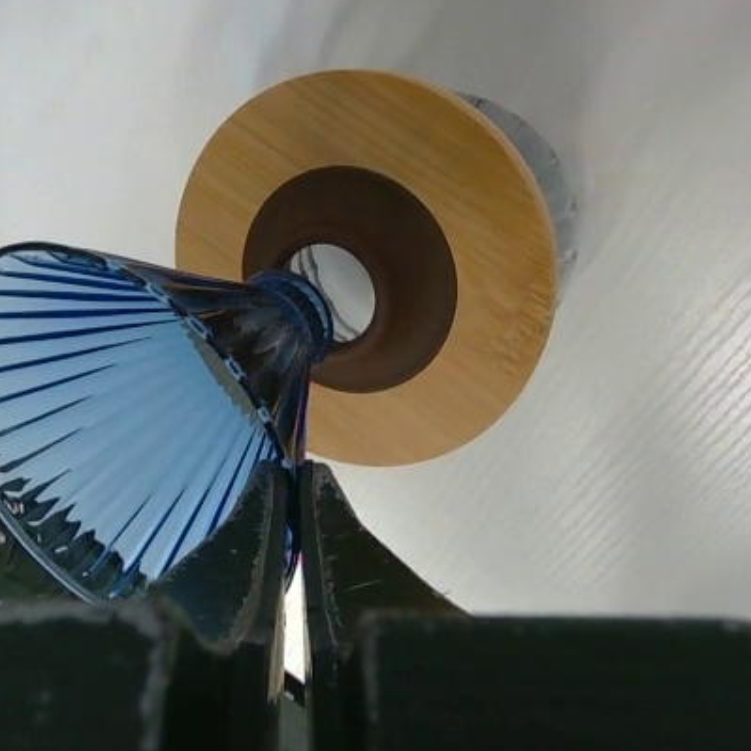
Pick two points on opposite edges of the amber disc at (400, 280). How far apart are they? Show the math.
Physical size ≈ 12.1 cm
Edges: (263, 92), (499, 416)
Apparent size = √((499 - 263)² + (416 - 92)²) = 401 px
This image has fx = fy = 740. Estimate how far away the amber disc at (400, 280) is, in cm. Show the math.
Distance from the camera = focal length × physical size / apparent size = 740 × 12.1 / 401 = 22.3 cm
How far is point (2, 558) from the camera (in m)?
0.519
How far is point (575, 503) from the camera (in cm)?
32.7
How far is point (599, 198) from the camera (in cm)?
28.4
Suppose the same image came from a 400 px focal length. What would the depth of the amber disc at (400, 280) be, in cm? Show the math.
Distance from the camera = focal length × physical size / apparent size = 400 × 12.1 / 401 = 12.1 cm
